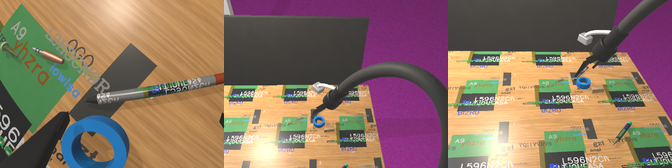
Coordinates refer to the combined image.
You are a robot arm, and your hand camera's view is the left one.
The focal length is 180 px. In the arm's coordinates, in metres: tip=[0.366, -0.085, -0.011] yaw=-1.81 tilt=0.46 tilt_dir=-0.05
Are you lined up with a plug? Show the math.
Plug: pixel (50, 56)
Going straight down, the gripper lands at: (147, 114)
Gap right in the image ≈ -0.081 m
Gap up in the image ≈ 0.043 m
Image right, in the arm's axes = (cos(yaw), sin(yaw)) = (cos(-1.81), sin(-1.81)) = (-0.237, -0.972)
Image up, in the arm's axes = (-sin(yaw), cos(yaw)) = (0.972, -0.237)
Move = gap right × image right + gap up × image up = -0.081 × (-0.237, -0.972) + 0.043 × (0.972, -0.237) = (0.061, 0.069) m
Goal = tip + move = (0.366, -0.085) + (0.061, 0.069) = (0.427, -0.016) m
Distance to move = √(0.061² + 0.069²) = 0.092 m
Lined up (within 0.02 m)? 0.092 ≥ 0.02, so no
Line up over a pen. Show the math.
Pen: pixel (159, 89)
Going straight down, the gripper lands at: (147, 114)
Gap right in the image ≈ 0.008 m
Gap up in the image ≈ 0.019 m
Image right, in the arm's axes = (cos(yaw), sin(yaw)) = (cos(-1.81), sin(-1.81)) = (-0.237, -0.972)
Image up, in the arm's axes = (-sin(yaw), cos(yaw)) = (0.972, -0.237)
Move = gap right × image right + gap up × image up = 0.008 × (-0.237, -0.972) + 0.019 × (0.972, -0.237) = (0.017, -0.012) m
Goal = tip + move = (0.366, -0.085) + (0.017, -0.012) = (0.383, -0.097) m
Distance to move = √(0.017² + (-0.012)²) = 0.021 m
Already lined up (within 0.02 m)? 0.021 ≥ 0.02, so no
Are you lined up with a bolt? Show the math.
Bolt: pixel (6, 48)
Going straight down, the gripper lands at: (147, 114)
Gap right in the image ≈ -0.135 m
Gap up in the image ≈ 0.051 m
Image right, in the arm's axes = (cos(yaw), sin(yaw)) = (cos(-1.81), sin(-1.81)) = (-0.237, -0.972)
Image up, in the arm's axes = (-sin(yaw), cos(yaw)) = (0.972, -0.237)
Move = gap right × image right + gap up × image up = -0.135 × (-0.237, -0.972) + 0.051 × (0.972, -0.237) = (0.082, 0.119) m
Goal = tip + move = (0.366, -0.085) + (0.082, 0.119) = (0.448, 0.034) m
Distance to move = √(0.082² + 0.119²) = 0.145 m
Lined up (within 0.02 m)? 0.145 ≥ 0.02, so no
